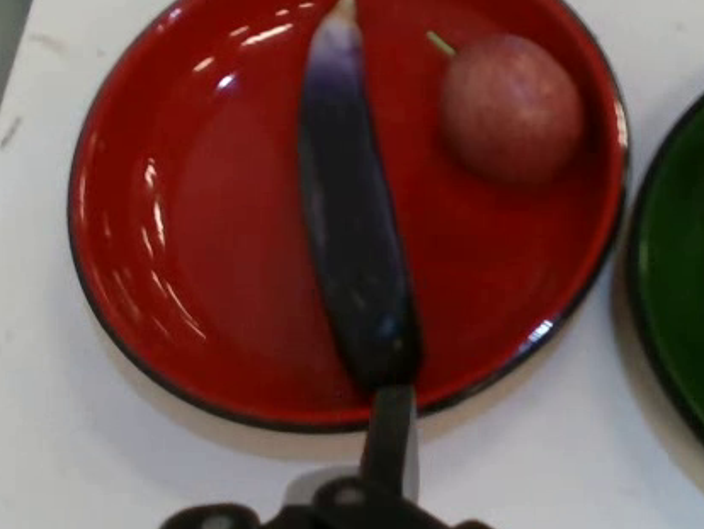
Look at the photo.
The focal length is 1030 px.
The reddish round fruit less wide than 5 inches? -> Yes
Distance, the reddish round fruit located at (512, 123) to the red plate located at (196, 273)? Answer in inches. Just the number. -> 6.3
